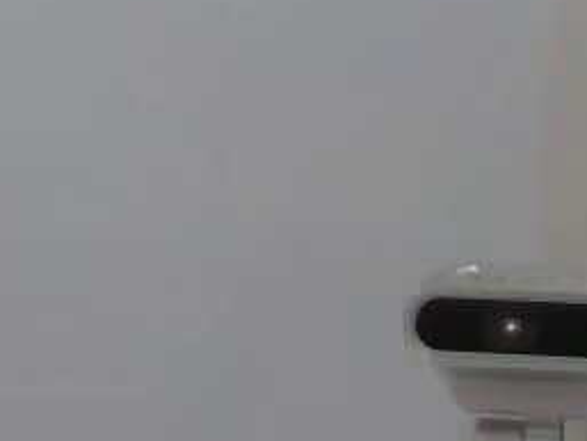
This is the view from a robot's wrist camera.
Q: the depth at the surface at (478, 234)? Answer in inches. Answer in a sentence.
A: The surface at (478, 234) has a depth from the camera of 30.6 inches.
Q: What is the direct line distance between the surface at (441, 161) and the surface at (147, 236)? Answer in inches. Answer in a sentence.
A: In the real scene, the surface at (441, 161) and the surface at (147, 236) are separated by 7.0 inches, point to point.
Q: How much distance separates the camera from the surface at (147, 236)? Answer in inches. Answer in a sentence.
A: From the lens, the surface at (147, 236) is about 32.2 inches away.
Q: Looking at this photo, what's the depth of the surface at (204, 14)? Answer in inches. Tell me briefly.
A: The surface at (204, 14) sits 31.9 inches from the camera.
